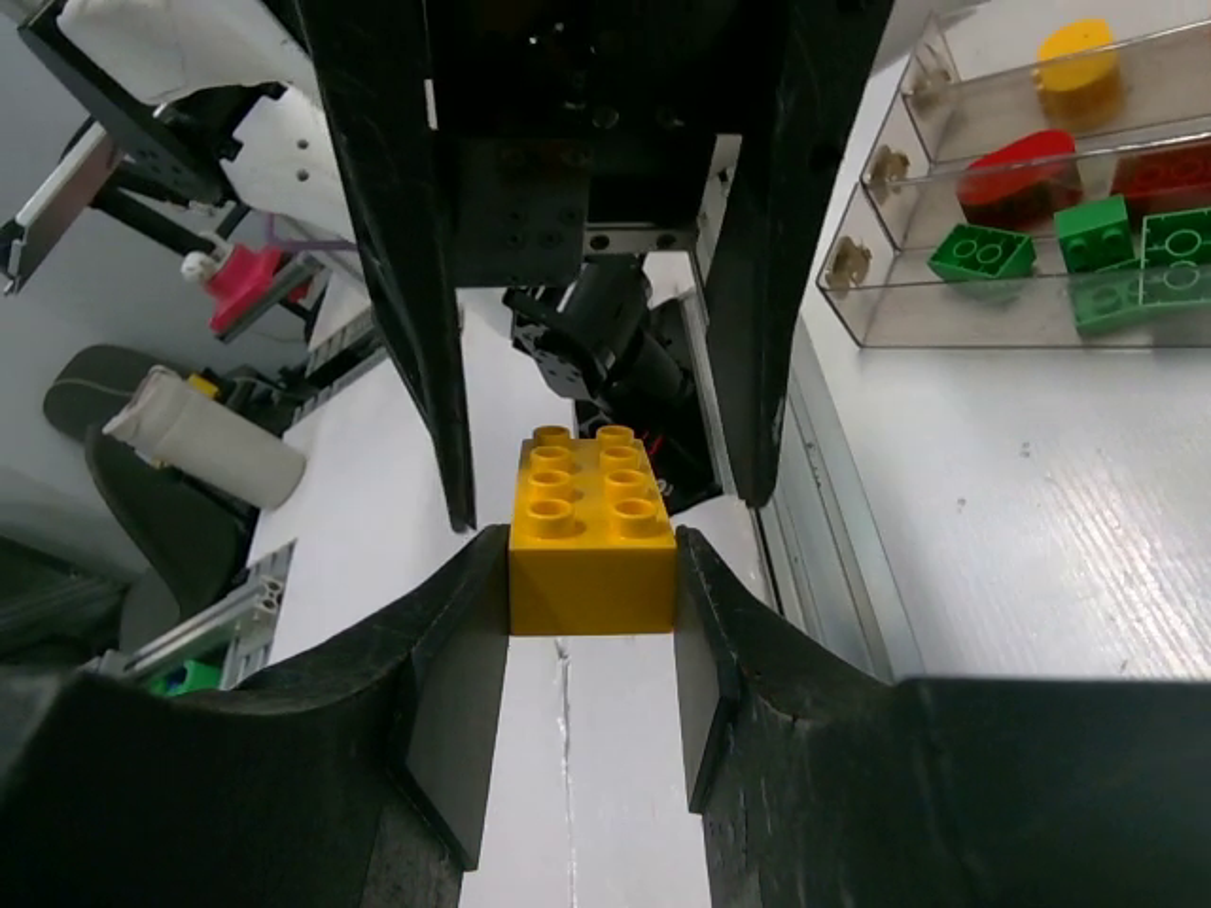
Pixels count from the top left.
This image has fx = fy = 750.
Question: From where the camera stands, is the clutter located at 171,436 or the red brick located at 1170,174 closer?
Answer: The red brick

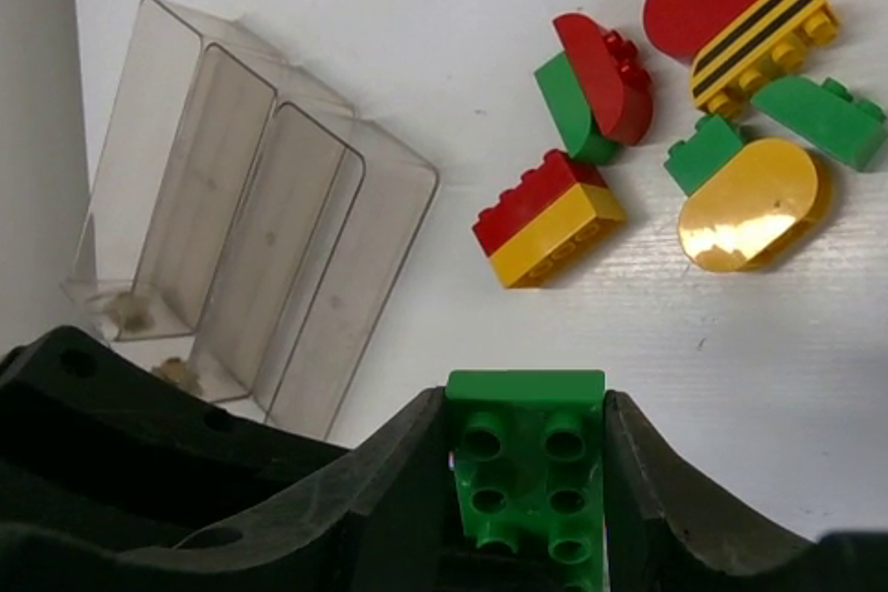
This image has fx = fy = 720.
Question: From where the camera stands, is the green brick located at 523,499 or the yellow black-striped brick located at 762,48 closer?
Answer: The green brick

